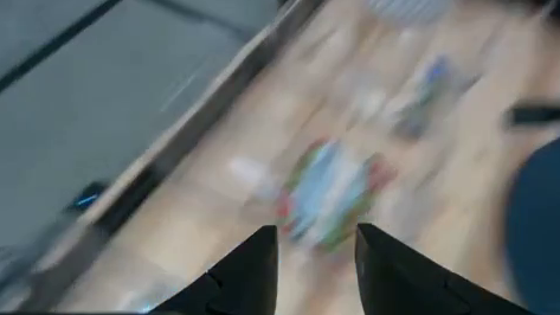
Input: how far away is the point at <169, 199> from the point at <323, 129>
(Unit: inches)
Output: Around 8.1 inches, point to point.
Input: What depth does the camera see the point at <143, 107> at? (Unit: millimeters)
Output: It's about 1713 millimeters away.
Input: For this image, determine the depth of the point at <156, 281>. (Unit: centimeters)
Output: 37.5 centimeters, roughly.
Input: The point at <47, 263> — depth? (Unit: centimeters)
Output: The camera is 37.3 centimeters from the point at <47, 263>.
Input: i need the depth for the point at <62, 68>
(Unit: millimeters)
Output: Roughly 1854 millimeters.
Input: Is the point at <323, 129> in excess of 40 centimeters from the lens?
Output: yes
